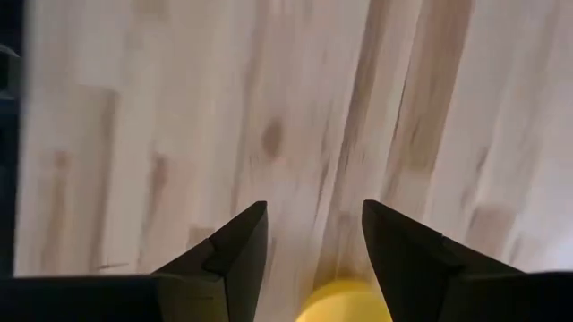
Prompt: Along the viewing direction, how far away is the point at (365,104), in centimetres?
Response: 26.4

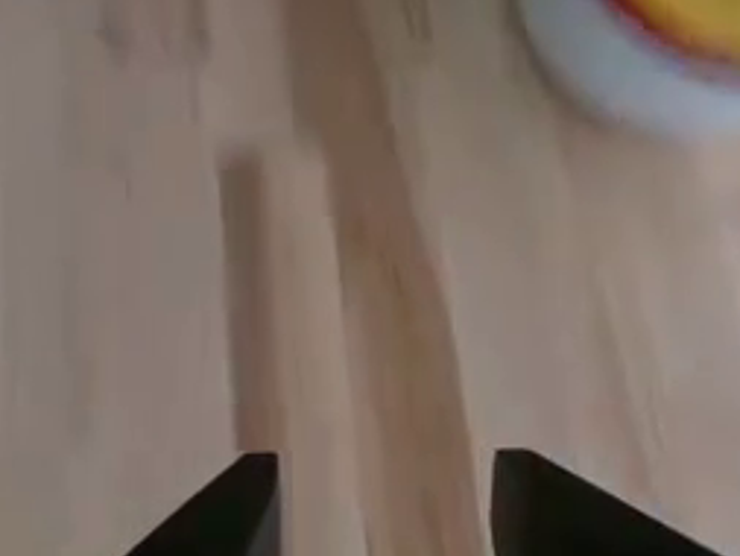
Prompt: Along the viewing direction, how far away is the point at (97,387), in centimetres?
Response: 31.8

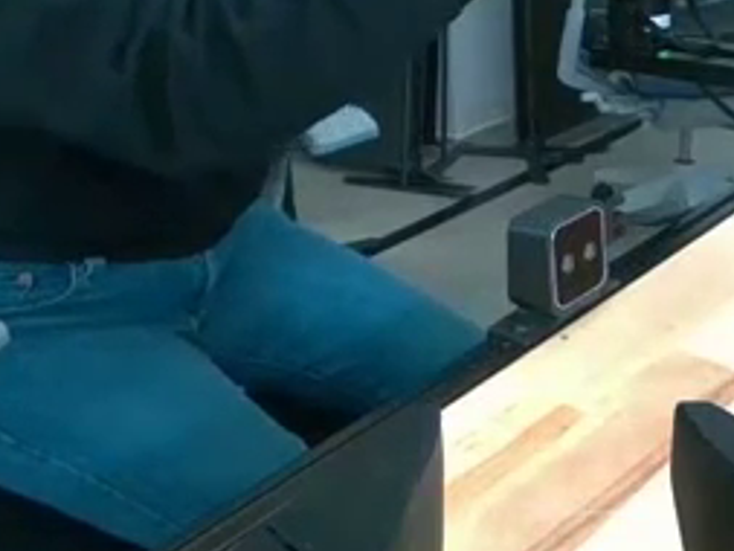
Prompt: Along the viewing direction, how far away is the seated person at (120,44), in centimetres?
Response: 48.0

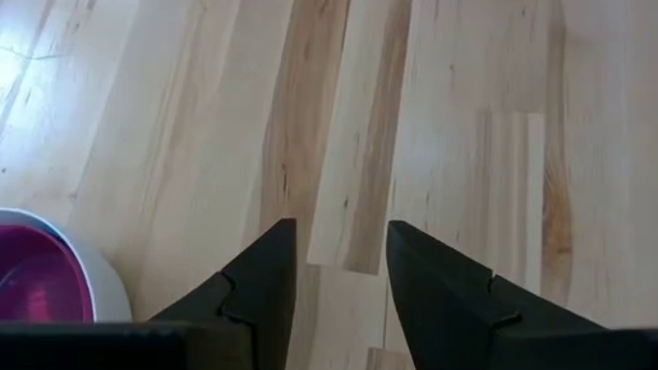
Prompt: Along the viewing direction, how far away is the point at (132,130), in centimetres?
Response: 29.9

